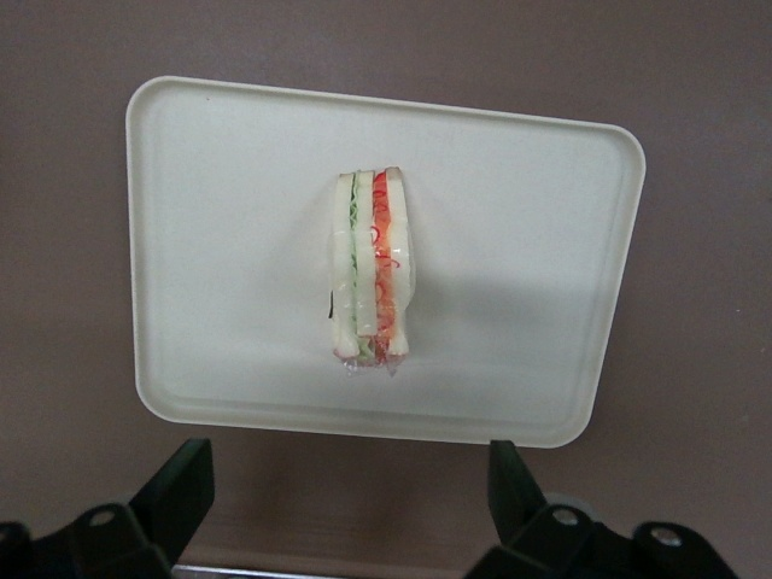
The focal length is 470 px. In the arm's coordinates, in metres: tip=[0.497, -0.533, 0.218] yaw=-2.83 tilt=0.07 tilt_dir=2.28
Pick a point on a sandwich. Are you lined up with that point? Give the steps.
Sandwich: pixel (372, 273)
Spot straight below the gripper: (362, 332)
Offset right in the image ≈ 0.007 m
Offset up in the image ≈ 0.035 m
Image right, in the arm's axes = (cos(yaw), sin(yaw)) = (cos(-2.83), sin(-2.83)) = (-0.952, -0.307)
Image up, in the arm's axes = (-sin(yaw), cos(yaw)) = (0.307, -0.952)
Move = offset right * image right + offset up * image up = 0.007 * (-0.952, -0.307) + 0.035 * (0.307, -0.952) = (0.004, -0.035) m
Goal = tip + move = (0.497, -0.533) + (0.004, -0.035) = (0.501, -0.568) m
Length of the move = sqrt(0.004^2 + (-0.035)^2) = 0.035 m
Lined up (within 0.02 m)? 0.035 >= 0.02, so no
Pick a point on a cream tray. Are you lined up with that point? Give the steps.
Cream tray: pixel (217, 240)
Spot straight below the gripper: (362, 332)
Offset right in the image ≈ -0.111 m
Offset up in the image ≈ 0.049 m
Image right, in the arm's axes = (cos(yaw), sin(yaw)) = (cos(-2.83), sin(-2.83)) = (-0.952, -0.307)
Image up, in the arm's axes = (-sin(yaw), cos(yaw)) = (0.307, -0.952)
Move = offset right * image right + offset up * image up = -0.111 * (-0.952, -0.307) + 0.049 * (0.307, -0.952) = (0.121, -0.013) m
Goal = tip + move = (0.497, -0.533) + (0.121, -0.013) = (0.618, -0.546) m
Length of the move = sqrt(0.121^2 + (-0.013)^2) = 0.122 m
Lined up (within 0.02 m)? 0.122 >= 0.02, so no
